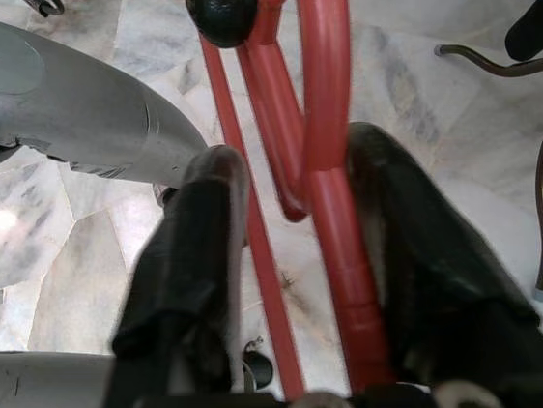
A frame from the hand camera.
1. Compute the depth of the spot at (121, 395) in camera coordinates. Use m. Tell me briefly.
The camera sees the spot at (121, 395) at a depth of 0.061 m.
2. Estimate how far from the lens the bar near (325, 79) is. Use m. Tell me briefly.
Along the camera's viewing axis, the bar near (325, 79) is 0.066 m out.
